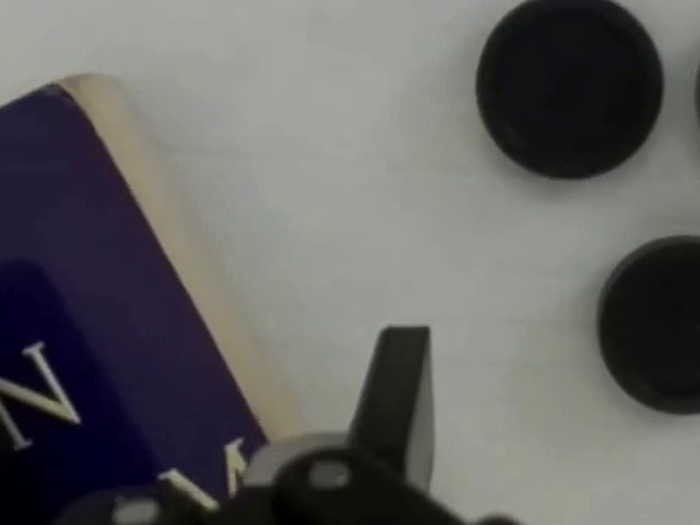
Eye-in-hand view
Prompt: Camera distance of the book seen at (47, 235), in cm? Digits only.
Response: 16.9

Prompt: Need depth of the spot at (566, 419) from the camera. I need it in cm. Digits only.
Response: 19.4

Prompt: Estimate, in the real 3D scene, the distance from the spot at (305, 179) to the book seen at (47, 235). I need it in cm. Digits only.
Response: 4.4

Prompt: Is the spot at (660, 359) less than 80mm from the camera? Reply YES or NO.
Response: NO

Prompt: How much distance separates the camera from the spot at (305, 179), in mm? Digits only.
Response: 190

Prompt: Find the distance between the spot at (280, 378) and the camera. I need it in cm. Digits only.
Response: 19.9

